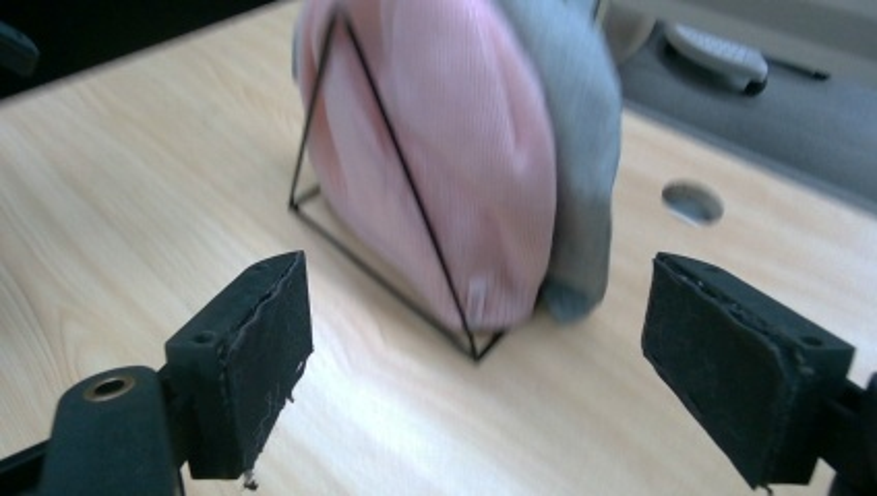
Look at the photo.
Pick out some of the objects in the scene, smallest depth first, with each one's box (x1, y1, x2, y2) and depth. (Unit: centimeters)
- pink cloth: [296, 0, 556, 331], 17.7 cm
- gray cloth: [494, 0, 623, 322], 19.2 cm
- black wire rack: [290, 8, 507, 364], 28.0 cm

